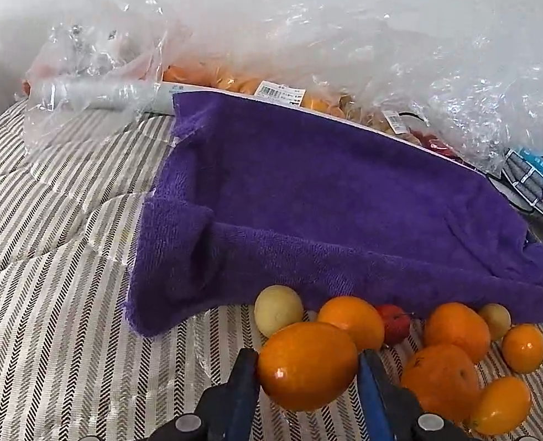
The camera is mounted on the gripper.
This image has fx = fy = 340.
What distance separates the big purple fluffy towel located at column 325, row 215 from the camera? Round it. Answer in a sentence. If it isn't there, say 'unknown'.

Along the camera's viewing axis, the big purple fluffy towel located at column 325, row 215 is 10 in out.

Depth estimate for the surface at column 203, row 114, please. Round it. Answer in a sentence.

Seen from the camera, the surface at column 203, row 114 lies at a depth of 10 in.

How far is the bumpy round orange located at column 444, row 376 from me, looking through this camera? Round it. Answer in a sentence. If it isn't there, say 'unknown'.

The camera sees the bumpy round orange located at column 444, row 376 at a depth of 5 in.

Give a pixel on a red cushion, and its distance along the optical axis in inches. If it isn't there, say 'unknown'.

unknown

